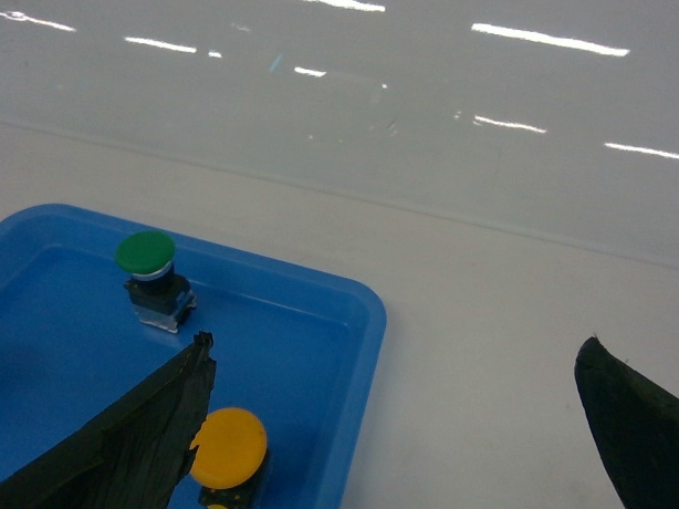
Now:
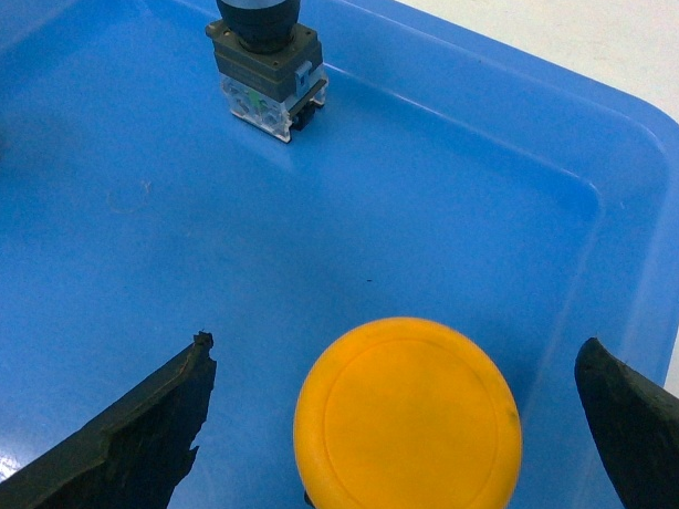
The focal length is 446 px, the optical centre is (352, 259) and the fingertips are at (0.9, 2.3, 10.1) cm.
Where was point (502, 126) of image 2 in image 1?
[298, 302]
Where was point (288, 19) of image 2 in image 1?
[168, 278]
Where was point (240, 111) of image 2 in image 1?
[146, 319]
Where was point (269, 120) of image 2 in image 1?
[163, 323]
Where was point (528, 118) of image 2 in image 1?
[308, 297]
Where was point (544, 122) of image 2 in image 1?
[315, 297]
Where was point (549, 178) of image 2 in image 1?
[325, 325]
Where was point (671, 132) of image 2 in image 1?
[367, 293]
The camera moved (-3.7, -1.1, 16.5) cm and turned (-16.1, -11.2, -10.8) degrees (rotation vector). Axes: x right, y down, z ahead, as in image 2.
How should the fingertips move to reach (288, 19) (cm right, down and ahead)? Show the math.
Same point in image 1: (168, 278)
Lens distortion: small
Without the rotation = (168, 278) rotated by (16.1, 11.2, 10.8) degrees = (270, 127)
Disparity in y = 127 - 19 = 108 px
Pixels from centre = 127 - 259 = -132 px
Depth = (focal length * move down - pixels from centre * move ahead) / disparity = (446 * (-1.1) - (-132) * 16.5) / 108 = (-490.6 - (-2178)) / 108 = 1687.4 / 108 = 15.6 cm
Right of the camera = (x - centre x) * depth / focal length = (288 - 352) * 15.6 / 446 = -2.2 cm
Down from the camera = (y - centre y) * depth / focal length = (19 - 259) * 15.6 / 446 = -8.4 cm
Offset = (right, down, depth) - fingertips = (-2.2, -8.4, 15.6) - (0.9, 2.3, 10.1) = (-3.1, -10.7, 5.5) cm
Between the fingers? no
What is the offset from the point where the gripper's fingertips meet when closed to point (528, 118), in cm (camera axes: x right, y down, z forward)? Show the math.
Same point in image 1: (308, 297)
Lens distortion: small
Without the rotation = (308, 297) rotated by (16.1, 11.2, 10.8) degrees = (401, 170)
Disparity in x = 401 - 528 = -127 px
Pixels from centre = 401 - 352 = 49 px
Depth = (focal length * move right - pixels from centre * move ahead) / disparity = (446 * (-3.7) - 49 * 16.5) / (-127) = (-1650.2 - 808.5) / (-127) = -2458.7 / (-127) = 19.4 cm
Right of the camera = (x - centre x) * depth / focal length = (528 - 352) * 19.4 / 446 = 7.7 cm
Down from the camera = (y - centre y) * depth / focal length = (118 - 259) * 19.4 / 446 = -6.1 cm
Offset = (right, down, depth) - fingertips = (7.7, -6.1, 19.4) - (0.9, 2.3, 10.1) = (6.8, -8.4, 9.3) cm
Between the fingers? no
